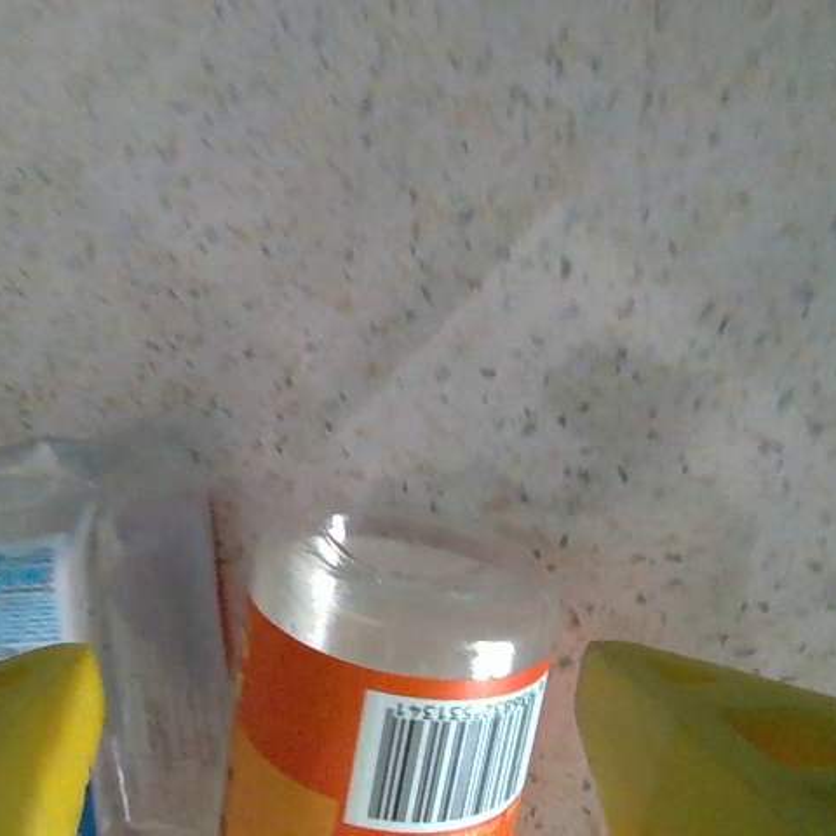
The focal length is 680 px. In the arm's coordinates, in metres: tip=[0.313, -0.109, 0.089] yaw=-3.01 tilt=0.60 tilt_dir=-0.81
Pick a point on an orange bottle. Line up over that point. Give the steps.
Orange bottle: at (387, 699)
Where the gripper would land: (368, 651)
Offset right in the picture: about 0.003 m
Offset up in the picture: about -0.007 m
Picture right, in the arm's axes = (cos(yaw), sin(yaw)) = (cos(-3.01), sin(-3.01)) = (-0.991, -0.131)
Picture up, in the arm's axes = (-sin(yaw), cos(yaw)) = (0.131, -0.991)
Move = offset right * picture right + offset up * picture up = 0.003 * (-0.991, -0.131) + (-0.007) * (0.131, -0.991) = (-0.004, 0.007) m
Goal = tip + move = (0.313, -0.109) + (-0.004, 0.007) = (0.309, -0.102) m
Distance to move = sqrt((-0.004)^2 + 0.007^2) = 0.008 m
Lined up before moving (within 0.02 m)? 0.008 < 0.02, so yes
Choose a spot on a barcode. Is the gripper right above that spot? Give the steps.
Barcode: at (441, 761)
Where the gripper would land: (368, 651)
Offset right in the picture: about 0.010 m
Offset up in the picture: about -0.017 m
Picture right, in the arm's axes = (cos(yaw), sin(yaw)) = (cos(-3.01), sin(-3.01)) = (-0.991, -0.131)
Picture up, in the arm's axes = (-sin(yaw), cos(yaw)) = (0.131, -0.991)
Move = offset right * picture right + offset up * picture up = 0.010 * (-0.991, -0.131) + (-0.017) * (0.131, -0.991) = (-0.012, 0.016) m
Goal = tip + move = (0.313, -0.109) + (-0.012, 0.016) = (0.301, -0.093) m
Distance to move = sqrt((-0.012)^2 + 0.016^2) = 0.02000 m
Lined up (within 0.02 m)? 0.02000 >= 0.02, so no
